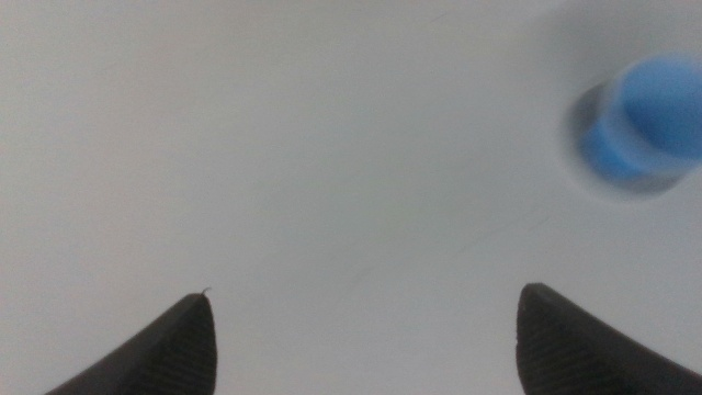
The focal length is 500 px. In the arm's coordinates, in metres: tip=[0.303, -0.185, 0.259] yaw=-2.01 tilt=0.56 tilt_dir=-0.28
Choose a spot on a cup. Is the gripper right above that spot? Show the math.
Cup: pixel (641, 130)
Spot straight below the gripper: (397, 293)
Gap right in the picture ≈ 0.170 m
Gap up in the picture ≈ 0.102 m
Picture right, in the arm's axes = (cos(yaw), sin(yaw)) = (cos(-2.01), sin(-2.01)) = (-0.425, -0.905)
Picture up, in the arm's axes = (-sin(yaw), cos(yaw)) = (0.905, -0.425)
Move = gap right · picture right + gap up · picture up = 0.170 · (-0.425, -0.905) + 0.102 · (0.905, -0.425) = (0.020, -0.197) m
New position = tip + move = (0.303, -0.185) + (0.020, -0.197) = (0.323, -0.382) m
Length of the move = √(0.020² + (-0.197)²) = 0.198 m
Lined up (within 0.02 m)? 0.198 ≥ 0.02, so no
